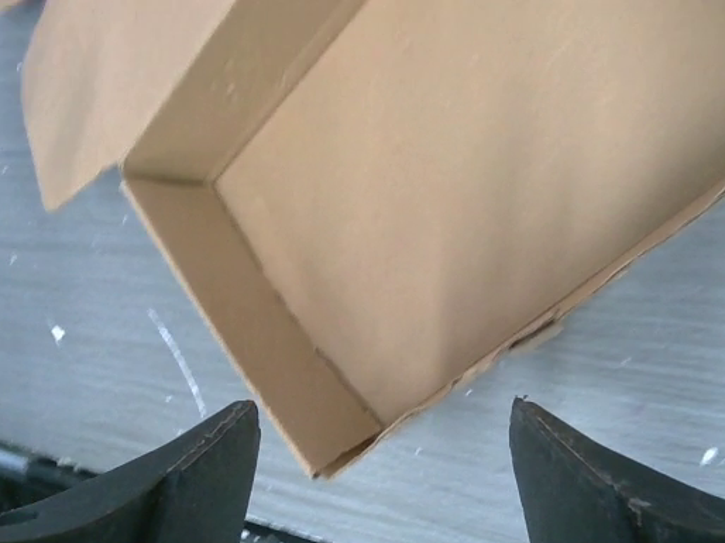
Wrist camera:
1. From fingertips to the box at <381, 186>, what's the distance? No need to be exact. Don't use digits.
one hundred sixty-nine millimetres
